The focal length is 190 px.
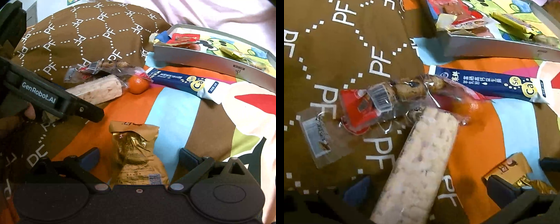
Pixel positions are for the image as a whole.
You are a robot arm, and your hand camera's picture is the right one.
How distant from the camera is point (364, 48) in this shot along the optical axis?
7.30 inches

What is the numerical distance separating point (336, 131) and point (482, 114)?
152 millimetres

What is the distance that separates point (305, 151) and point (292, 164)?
1.6 cm

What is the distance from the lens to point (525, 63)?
0.259m

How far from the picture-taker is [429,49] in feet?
0.839

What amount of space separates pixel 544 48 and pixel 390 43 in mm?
233

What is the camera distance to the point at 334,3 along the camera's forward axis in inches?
6.58

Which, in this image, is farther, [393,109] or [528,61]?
[528,61]

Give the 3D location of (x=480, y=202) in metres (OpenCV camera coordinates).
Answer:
(0.052, 0.079, 0.146)

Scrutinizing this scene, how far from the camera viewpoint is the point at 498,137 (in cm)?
19.1

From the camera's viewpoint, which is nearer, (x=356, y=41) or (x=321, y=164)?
(x=321, y=164)

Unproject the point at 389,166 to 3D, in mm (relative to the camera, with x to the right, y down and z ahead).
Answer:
(-27, 46, 152)

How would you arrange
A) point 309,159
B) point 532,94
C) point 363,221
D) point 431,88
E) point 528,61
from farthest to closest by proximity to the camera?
point 528,61 → point 532,94 → point 431,88 → point 309,159 → point 363,221

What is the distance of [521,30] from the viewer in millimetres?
275

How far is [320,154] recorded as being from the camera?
0.130m

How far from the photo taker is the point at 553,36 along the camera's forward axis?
35.3cm

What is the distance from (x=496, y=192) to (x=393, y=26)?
0.679 ft
